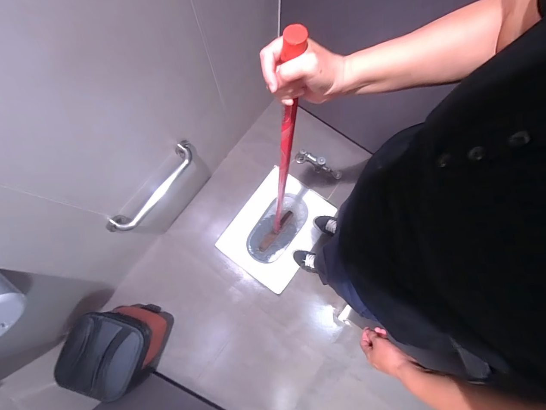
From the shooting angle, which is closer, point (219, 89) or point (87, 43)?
point (87, 43)

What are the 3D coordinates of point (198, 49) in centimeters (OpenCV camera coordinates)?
(-25.7, -53.7, 87.2)

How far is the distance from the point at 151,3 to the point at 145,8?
2.2 cm

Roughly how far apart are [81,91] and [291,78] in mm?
707

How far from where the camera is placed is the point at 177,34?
789 mm

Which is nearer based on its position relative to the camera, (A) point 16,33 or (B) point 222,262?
(A) point 16,33

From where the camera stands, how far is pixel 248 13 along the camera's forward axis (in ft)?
3.173

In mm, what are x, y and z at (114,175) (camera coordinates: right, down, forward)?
(-546, -103, 871)

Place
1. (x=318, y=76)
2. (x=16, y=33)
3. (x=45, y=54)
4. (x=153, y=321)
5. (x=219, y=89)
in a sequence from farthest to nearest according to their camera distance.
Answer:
(x=153, y=321)
(x=219, y=89)
(x=45, y=54)
(x=16, y=33)
(x=318, y=76)

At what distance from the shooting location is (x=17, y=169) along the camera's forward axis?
656 millimetres

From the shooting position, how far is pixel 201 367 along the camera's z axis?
1156 mm

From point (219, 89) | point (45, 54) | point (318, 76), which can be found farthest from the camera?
point (219, 89)

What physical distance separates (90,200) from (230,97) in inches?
26.54

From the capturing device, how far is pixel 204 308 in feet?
4.055

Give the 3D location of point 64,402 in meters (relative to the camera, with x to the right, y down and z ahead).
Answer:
(-0.730, 0.689, 0.882)

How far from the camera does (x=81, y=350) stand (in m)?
0.880

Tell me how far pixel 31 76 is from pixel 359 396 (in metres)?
1.824

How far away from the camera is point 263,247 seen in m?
1.348

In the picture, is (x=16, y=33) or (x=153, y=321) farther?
(x=153, y=321)

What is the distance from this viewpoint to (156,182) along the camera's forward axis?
39.95 inches

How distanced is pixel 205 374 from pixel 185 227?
69.0 cm

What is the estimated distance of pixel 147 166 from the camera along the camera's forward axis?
0.964m

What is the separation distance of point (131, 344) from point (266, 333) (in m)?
0.569
